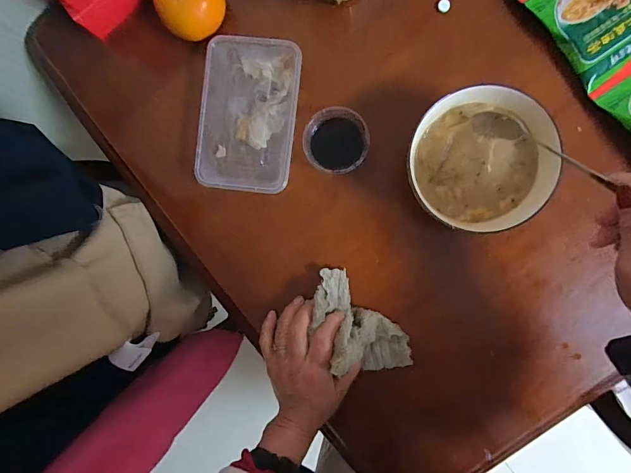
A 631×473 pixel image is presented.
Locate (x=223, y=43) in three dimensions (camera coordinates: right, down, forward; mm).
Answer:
(-100, -211, 415)

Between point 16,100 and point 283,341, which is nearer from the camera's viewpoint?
point 283,341

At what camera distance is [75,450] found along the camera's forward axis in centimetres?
33.7

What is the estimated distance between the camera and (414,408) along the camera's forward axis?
0.46 m

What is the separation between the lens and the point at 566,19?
0.39m

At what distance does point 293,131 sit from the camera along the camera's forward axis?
0.43 m

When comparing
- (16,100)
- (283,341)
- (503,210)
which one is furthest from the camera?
(16,100)

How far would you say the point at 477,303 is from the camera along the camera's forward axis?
0.44 m

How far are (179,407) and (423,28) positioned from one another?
518 millimetres

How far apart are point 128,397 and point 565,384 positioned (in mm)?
488

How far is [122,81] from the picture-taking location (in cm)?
46.2

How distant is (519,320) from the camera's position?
43.0 cm

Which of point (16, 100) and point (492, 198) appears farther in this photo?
point (16, 100)

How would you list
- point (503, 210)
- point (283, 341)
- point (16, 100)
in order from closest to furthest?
point (503, 210), point (283, 341), point (16, 100)

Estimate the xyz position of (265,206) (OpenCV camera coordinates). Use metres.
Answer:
(-0.059, -0.036, 0.453)

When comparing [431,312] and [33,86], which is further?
[33,86]

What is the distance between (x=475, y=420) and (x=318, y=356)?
8.11 inches

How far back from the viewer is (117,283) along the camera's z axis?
38.1cm

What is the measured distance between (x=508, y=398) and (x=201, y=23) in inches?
21.46

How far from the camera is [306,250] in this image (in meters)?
0.46

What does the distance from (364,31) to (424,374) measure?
1.362 ft

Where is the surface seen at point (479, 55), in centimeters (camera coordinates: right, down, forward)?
(18.1, -19.9, 42.0)

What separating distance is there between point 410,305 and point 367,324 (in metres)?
0.07
